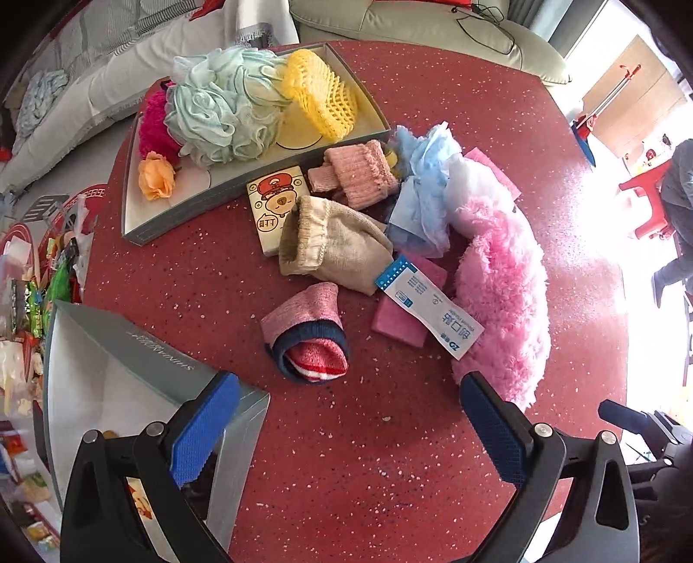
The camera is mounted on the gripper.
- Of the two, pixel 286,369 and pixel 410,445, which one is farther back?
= pixel 410,445
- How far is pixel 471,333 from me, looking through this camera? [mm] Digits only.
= 186
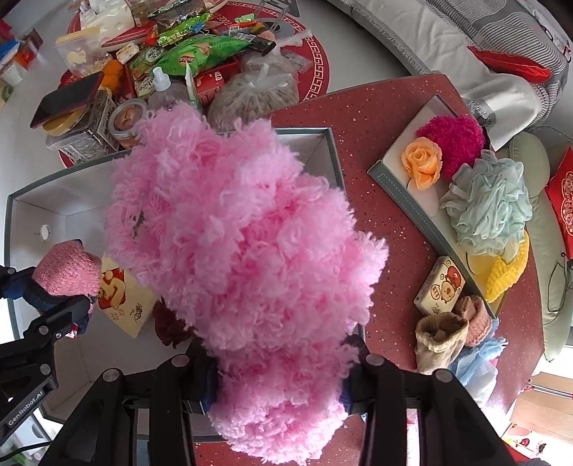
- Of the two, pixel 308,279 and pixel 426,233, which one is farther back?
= pixel 426,233
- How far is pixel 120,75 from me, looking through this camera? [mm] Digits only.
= 393
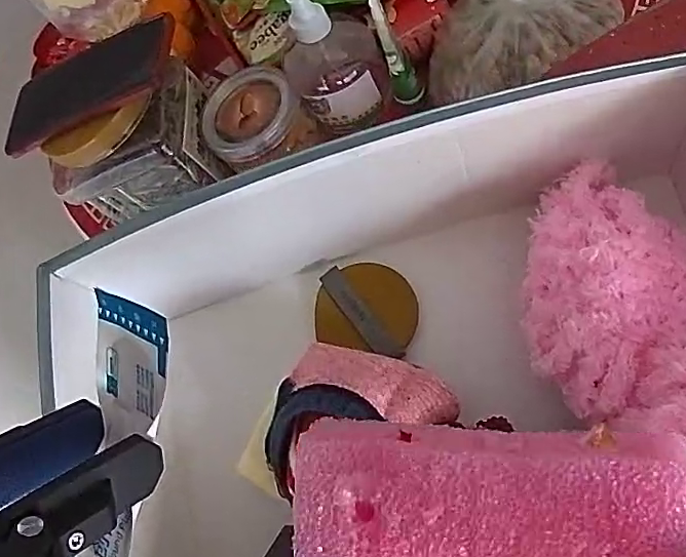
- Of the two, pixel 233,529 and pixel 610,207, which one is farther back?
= pixel 233,529
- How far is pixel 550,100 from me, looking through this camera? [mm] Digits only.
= 217
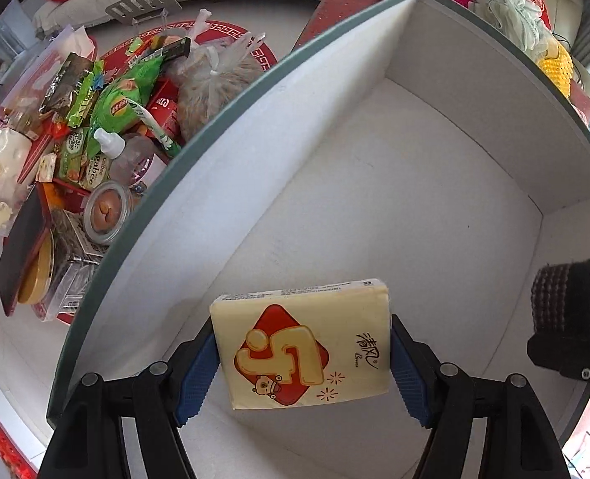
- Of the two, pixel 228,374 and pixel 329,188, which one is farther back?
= pixel 329,188
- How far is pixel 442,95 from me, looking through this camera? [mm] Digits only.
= 143
